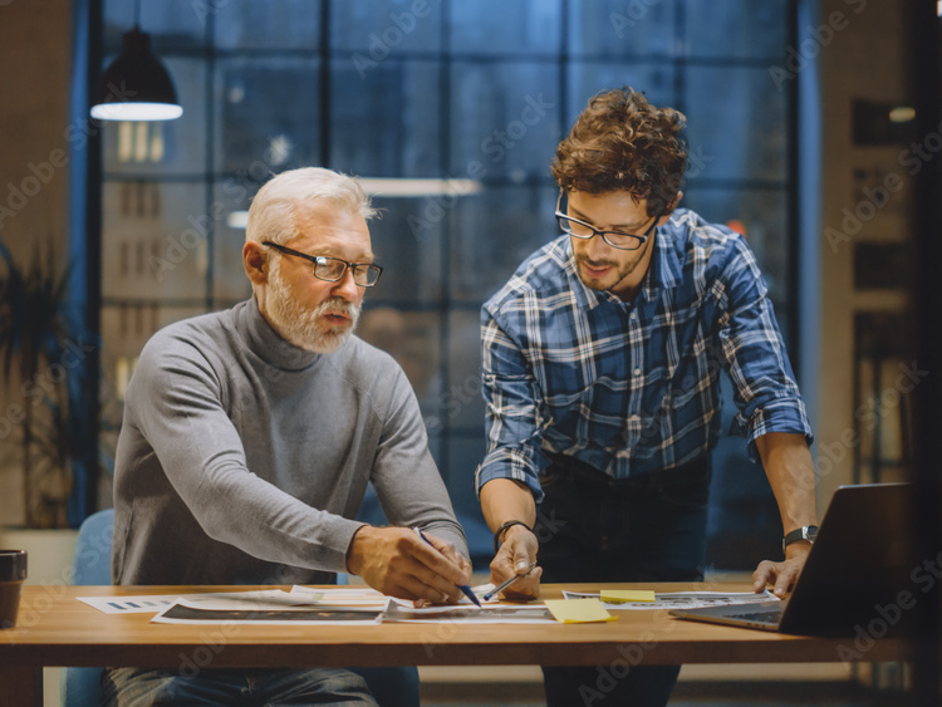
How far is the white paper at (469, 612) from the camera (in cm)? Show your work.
Opposite edges: (385, 610), (554, 616)
Actual size ≈ 23.8 cm
Size in pixels = √((554 − 385)² + (616 − 610)²) = 169 px
Focal length ≈ 970 px
Distance from the camera = focal length × actual size / size in pixels = 970 × 23.8 / 169 = 136.6 cm
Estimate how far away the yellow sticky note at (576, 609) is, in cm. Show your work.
Opposite edges: (544, 601), (616, 619)
Actual size ≈ 10.3 cm
Size in pixels = √((616 − 544)² + (619 − 601)²) = 74 px
Distance from the camera = focal length × actual size / size in pixels = 970 × 10.3 / 74 = 135.0 cm
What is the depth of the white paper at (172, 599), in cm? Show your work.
Opposite edges: (88, 605), (295, 598)
Actual size ≈ 30.8 cm
Size in pixels = √((295 − 88)² + (605 − 598)²) = 207 px
Distance from the camera = focal length × actual size / size in pixels = 970 × 30.8 / 207 = 144.3 cm
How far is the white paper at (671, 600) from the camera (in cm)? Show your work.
Opposite edges: (565, 598), (778, 600)
Actual size ≈ 33.3 cm
Size in pixels = √((778 − 565)² + (600 − 598)²) = 213 px
Distance from the camera = focal length × actual size / size in pixels = 970 × 33.3 / 213 = 151.6 cm
